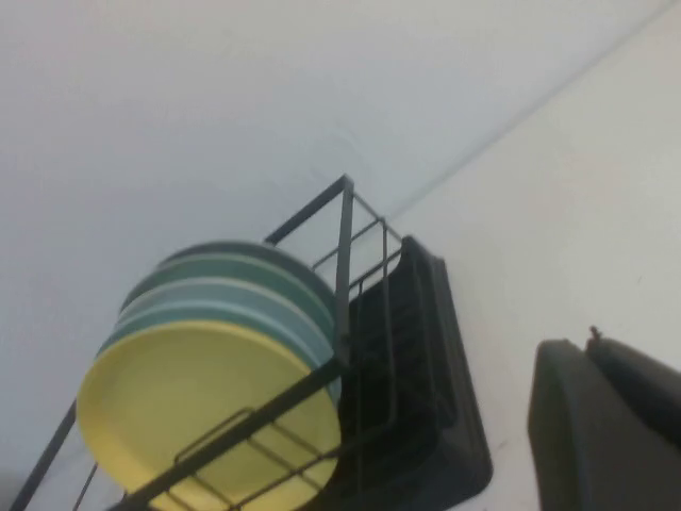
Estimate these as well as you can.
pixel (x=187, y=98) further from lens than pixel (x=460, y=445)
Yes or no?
Yes
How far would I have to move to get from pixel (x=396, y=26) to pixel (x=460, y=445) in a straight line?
38.2 cm
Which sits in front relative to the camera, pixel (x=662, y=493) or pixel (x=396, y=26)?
Pixel (x=662, y=493)
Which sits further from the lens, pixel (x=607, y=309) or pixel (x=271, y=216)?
Pixel (x=271, y=216)
